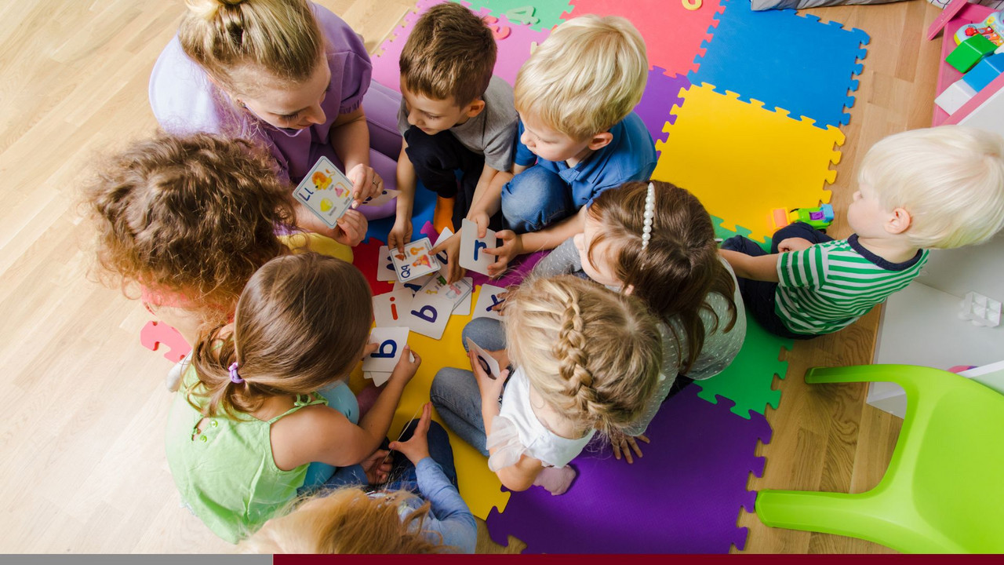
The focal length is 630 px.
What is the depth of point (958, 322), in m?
1.32
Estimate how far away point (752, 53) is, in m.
1.70
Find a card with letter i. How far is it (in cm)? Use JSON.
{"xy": [325, 192], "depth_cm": 119.4}
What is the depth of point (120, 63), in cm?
167.9
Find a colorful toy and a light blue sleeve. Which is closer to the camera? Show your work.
Colorful toy: at (803, 216), depth ≈ 147.3 cm
Light blue sleeve: at (445, 508), depth ≈ 112.6 cm
Compare the depths: 112.6 < 147.3
Closer to the camera: light blue sleeve
